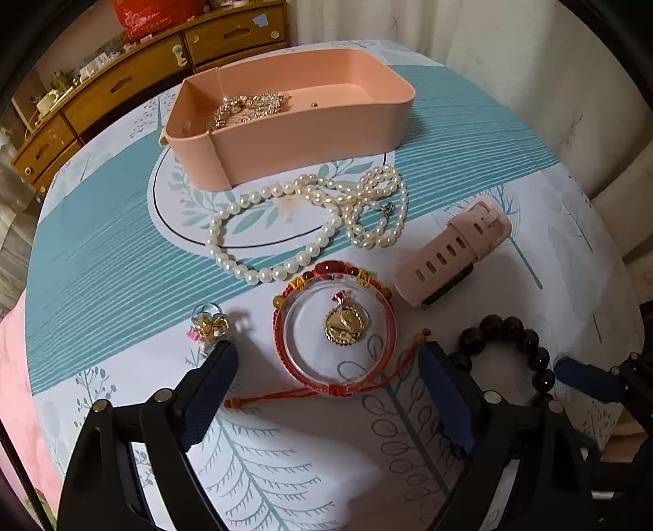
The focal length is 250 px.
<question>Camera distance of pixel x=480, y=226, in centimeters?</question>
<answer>~8.1 cm</answer>
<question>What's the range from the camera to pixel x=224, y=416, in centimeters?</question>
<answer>~10.5 cm</answer>
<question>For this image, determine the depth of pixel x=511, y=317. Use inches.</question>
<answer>~4.5 in</answer>
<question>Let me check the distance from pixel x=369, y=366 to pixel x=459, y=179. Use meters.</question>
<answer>~0.148 m</answer>
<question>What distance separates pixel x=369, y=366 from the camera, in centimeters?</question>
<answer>~11.5 cm</answer>
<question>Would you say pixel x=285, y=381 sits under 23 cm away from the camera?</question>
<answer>Yes</answer>
